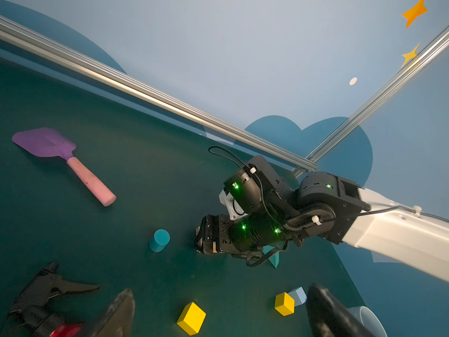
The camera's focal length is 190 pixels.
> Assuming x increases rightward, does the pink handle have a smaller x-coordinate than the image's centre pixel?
yes
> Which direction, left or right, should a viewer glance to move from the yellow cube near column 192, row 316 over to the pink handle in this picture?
left
